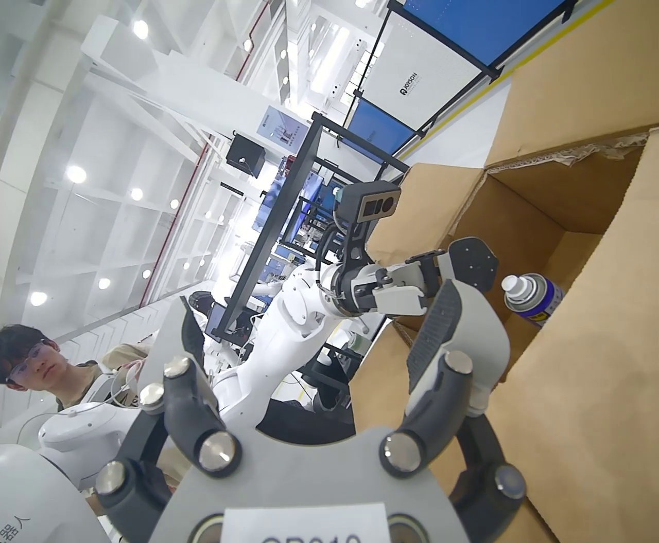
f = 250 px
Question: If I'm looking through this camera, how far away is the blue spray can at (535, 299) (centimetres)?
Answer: 23.0 centimetres.

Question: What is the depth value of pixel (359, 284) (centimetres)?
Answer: 26.6 centimetres.

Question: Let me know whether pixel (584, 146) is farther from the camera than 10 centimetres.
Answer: Yes.

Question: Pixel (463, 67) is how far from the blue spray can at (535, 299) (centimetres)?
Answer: 294.2 centimetres.

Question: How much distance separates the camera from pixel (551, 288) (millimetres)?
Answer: 231 millimetres.

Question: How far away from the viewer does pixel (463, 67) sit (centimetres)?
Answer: 213.7 centimetres.

